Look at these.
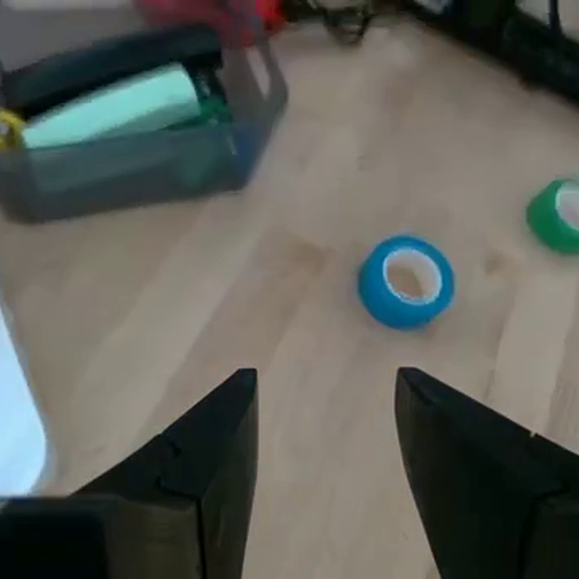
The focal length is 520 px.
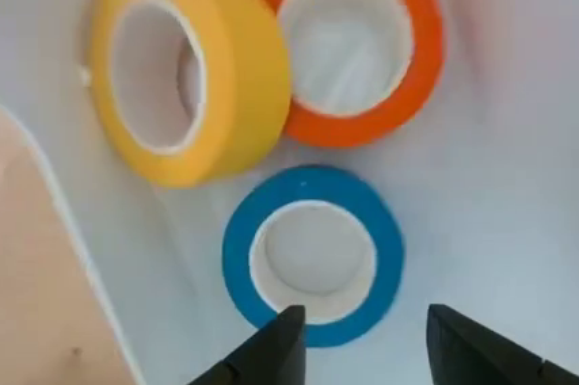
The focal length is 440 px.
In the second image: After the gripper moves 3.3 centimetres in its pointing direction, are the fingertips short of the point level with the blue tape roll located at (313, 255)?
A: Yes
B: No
A
